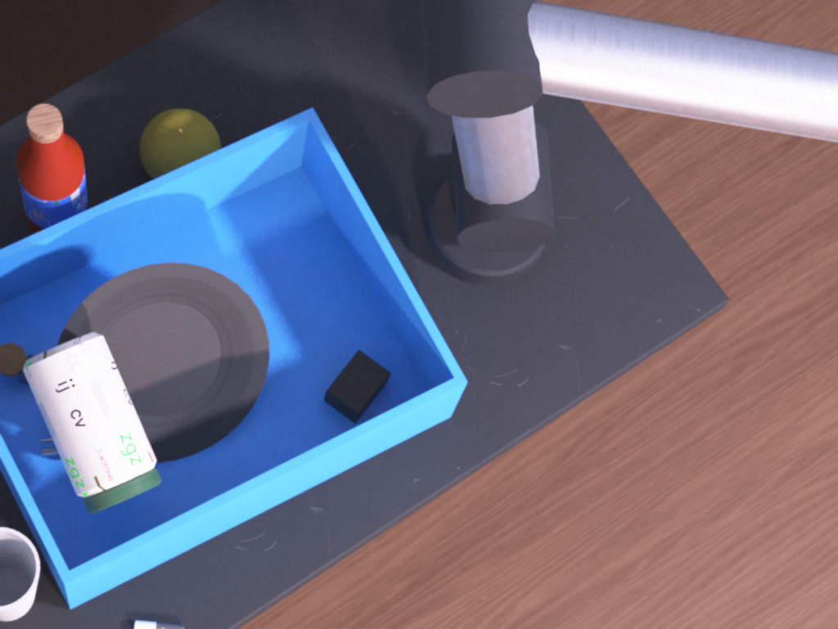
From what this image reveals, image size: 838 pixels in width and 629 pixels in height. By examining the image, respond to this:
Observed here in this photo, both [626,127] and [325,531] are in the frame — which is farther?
[626,127]

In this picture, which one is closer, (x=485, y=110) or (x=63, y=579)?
(x=485, y=110)

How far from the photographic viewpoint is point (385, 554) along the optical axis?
2859 millimetres

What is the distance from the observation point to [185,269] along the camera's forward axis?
188.0cm

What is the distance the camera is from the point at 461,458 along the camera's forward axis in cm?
199.3

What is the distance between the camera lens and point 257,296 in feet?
6.617

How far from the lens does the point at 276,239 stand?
2.037m

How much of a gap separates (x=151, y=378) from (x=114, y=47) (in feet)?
2.570

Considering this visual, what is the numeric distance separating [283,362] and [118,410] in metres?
0.232

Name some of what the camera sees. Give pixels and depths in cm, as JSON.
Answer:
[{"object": "bottle", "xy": [50, 171], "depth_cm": 186.2}, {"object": "block", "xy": [357, 386], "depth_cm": 196.4}]

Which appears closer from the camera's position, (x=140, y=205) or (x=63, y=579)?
(x=63, y=579)

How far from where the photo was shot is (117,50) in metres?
2.604

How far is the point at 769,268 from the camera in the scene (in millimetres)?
3058

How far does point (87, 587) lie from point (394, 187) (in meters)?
0.505

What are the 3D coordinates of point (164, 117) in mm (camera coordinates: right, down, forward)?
(-243, -188, 1997)

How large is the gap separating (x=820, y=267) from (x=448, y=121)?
1124mm

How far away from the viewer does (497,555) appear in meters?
2.877

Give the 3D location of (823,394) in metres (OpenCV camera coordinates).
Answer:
(0.582, 0.115, 3.006)
